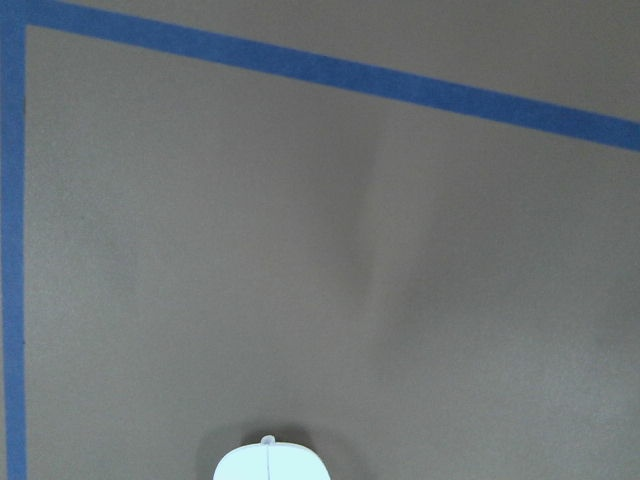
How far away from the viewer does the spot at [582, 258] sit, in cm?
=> That's 18.7 centimetres.
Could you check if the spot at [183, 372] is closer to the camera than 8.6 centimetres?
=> No.
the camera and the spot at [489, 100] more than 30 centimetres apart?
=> No.
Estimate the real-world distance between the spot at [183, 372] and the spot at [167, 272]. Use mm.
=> I'd say 49 millimetres.
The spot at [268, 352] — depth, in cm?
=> It's roughly 20.6 centimetres from the lens.
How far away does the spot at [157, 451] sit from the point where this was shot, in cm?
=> It's about 22.5 centimetres away.
